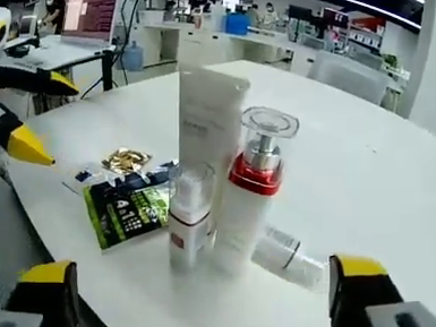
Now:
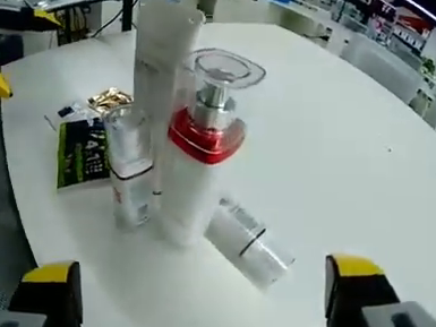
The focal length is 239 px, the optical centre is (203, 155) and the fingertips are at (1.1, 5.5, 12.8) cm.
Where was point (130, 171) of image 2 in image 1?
[196, 217]
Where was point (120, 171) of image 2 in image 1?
[187, 219]
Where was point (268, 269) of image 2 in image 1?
[311, 273]
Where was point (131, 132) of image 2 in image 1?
[197, 183]
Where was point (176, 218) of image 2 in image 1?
[236, 250]
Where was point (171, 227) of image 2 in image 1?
[224, 260]
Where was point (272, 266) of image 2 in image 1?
[314, 270]
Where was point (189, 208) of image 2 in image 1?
[247, 239]
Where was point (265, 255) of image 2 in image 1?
[306, 263]
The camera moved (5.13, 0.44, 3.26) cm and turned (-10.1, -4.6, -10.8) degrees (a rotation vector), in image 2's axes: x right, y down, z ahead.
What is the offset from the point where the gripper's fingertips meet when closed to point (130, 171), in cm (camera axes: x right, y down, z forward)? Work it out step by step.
Match in image 1: (196, 217)
Lens distortion: small
Without the rotation = (196, 217) rotated by (10.1, 4.6, 10.8) degrees = (208, 173)
Shift in x = 208 − 130 = 78 px
Pixels from centre = 208 − 203 = 5 px
Depth = (focal length × move right − pixels from centre × move ahead) / shift = (239 × 5.13 − 5 × 3.26) / 78 = (1226.07 − 16.3) / 78 = 1209.77 / 78 = 15.5 cm
Right of the camera ≈ -4.9 cm
Down from the camera ≈ 1.0 cm
From the fingertips = (right, down, depth) − fingertips = (-4.9, 1.0, 15.5) − (1.1, 5.5, 12.8) = (-6.0, -4.5, 2.7) cm
Is that point where the fingertips would close? no
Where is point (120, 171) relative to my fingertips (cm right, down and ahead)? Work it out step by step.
Match in image 1: (187, 219)
Lens distortion: small
Without the rotation = (187, 219) rotated by (10.1, 4.6, 10.8) degrees = (199, 173)
Shift in x = 199 − 120 = 79 px
Pixels from centre = 199 − 203 = -4 px
Depth = (focal length × move right − pixels from centre × move ahead) / shift = (239 × 5.13 − (-4) × 3.26) / 79 = (1226.07 − (-13.04)) / 79 = 1239.11 / 79 = 15.7 cm
Right of the camera ≈ -5.7 cm
Down from the camera ≈ 1.1 cm
From the fingertips = (right, down, depth) − fingertips = (-5.7, 1.1, 15.7) − (1.1, 5.5, 12.8) = (-6.8, -4.4, 2.9) cm
Is that point where the fingertips would close? no
